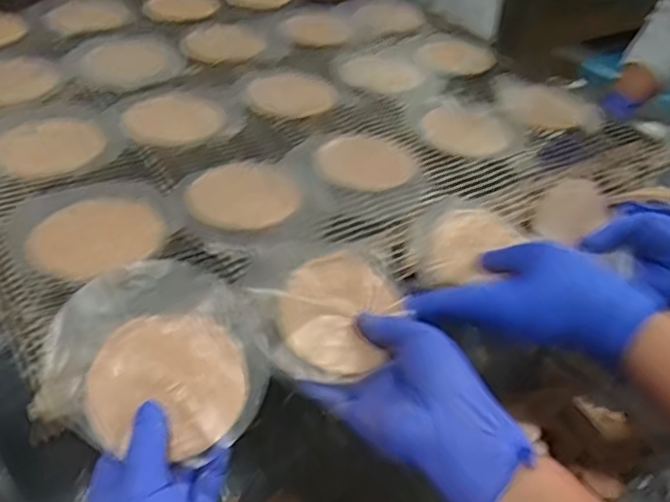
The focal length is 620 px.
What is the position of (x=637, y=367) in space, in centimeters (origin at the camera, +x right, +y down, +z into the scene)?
(18.3, 7.0, 37.6)

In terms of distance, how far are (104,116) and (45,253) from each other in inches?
7.76

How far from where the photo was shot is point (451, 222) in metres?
0.486

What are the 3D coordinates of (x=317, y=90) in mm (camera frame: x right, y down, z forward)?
(-18, -166, 643)

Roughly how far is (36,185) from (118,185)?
6.4cm

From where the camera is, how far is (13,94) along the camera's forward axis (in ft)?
1.937

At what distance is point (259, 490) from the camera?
2.393 ft

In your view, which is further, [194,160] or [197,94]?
[197,94]

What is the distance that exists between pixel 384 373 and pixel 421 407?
0.176 feet

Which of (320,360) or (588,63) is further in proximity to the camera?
(588,63)

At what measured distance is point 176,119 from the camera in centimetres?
58.1

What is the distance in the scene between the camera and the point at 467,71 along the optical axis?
0.708 meters

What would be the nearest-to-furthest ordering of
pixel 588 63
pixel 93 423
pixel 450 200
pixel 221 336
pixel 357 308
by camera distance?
1. pixel 93 423
2. pixel 221 336
3. pixel 357 308
4. pixel 450 200
5. pixel 588 63

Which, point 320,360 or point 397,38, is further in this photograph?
point 397,38

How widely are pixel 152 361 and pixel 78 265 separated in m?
0.099

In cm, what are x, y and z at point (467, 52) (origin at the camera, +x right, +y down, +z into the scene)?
(15.0, -22.5, 70.3)

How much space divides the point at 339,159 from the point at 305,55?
21.7cm

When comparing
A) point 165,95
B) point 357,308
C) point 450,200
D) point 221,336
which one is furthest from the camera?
point 165,95

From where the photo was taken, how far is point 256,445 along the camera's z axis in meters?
0.738

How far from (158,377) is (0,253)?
0.526 feet

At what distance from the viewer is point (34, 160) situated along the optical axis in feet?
1.672

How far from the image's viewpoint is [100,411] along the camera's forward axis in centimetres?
34.5

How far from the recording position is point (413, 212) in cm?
49.9
